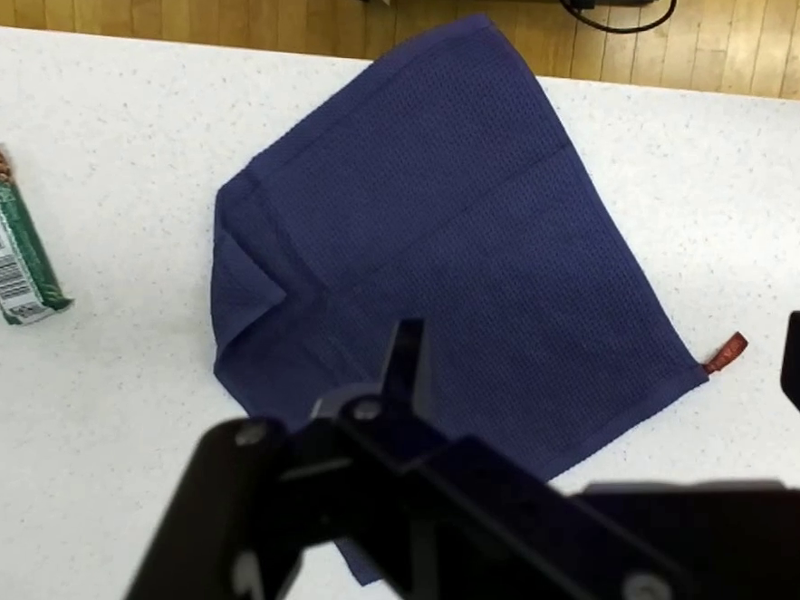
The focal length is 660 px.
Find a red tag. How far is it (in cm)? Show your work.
Position in the image: (726, 353)
Edges: (705, 372), (744, 338)
Apparent size = sqrt((744 - 705)^2 + (372 - 338)^2) = 52 px
Actual size ≈ 3.9 cm
Distance = focal length * actual size / apparent size = 660 * 3.9 / 52 = 49.5 cm
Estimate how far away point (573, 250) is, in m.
0.50
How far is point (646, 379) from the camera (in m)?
0.52
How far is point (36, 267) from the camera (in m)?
0.50
